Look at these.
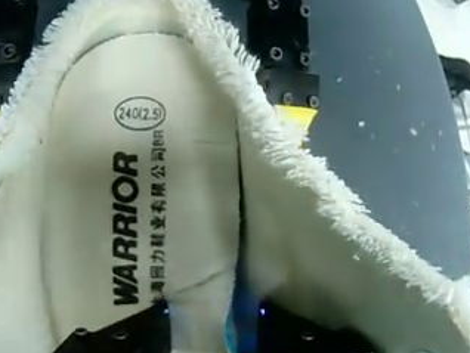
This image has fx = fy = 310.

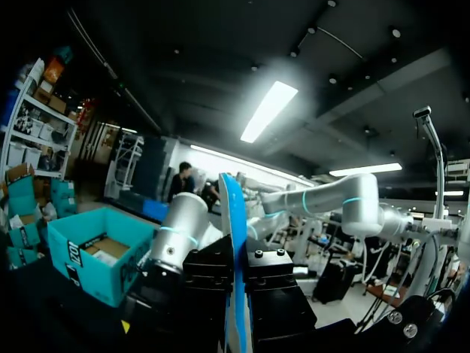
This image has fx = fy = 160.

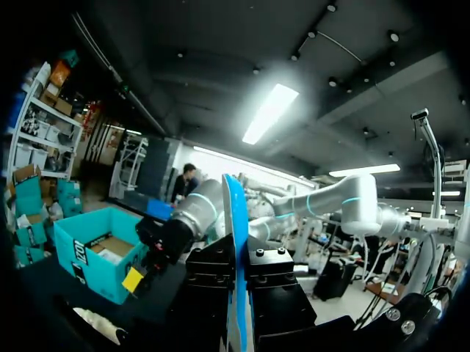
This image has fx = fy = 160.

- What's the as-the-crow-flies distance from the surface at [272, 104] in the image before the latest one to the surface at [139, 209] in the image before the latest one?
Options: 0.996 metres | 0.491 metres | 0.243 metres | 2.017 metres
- 2.017 metres
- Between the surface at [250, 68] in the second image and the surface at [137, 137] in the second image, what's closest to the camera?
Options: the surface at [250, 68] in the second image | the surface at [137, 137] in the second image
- the surface at [250, 68] in the second image
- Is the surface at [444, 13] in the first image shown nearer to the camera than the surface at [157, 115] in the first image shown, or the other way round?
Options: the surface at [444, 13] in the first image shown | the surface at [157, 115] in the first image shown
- the surface at [157, 115] in the first image shown
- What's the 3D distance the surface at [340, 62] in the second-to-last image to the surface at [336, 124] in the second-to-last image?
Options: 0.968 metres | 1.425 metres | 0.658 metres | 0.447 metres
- 1.425 metres
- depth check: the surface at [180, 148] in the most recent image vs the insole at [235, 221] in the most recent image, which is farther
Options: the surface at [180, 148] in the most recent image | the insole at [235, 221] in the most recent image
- the surface at [180, 148] in the most recent image
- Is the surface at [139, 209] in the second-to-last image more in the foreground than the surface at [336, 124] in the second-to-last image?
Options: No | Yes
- Yes
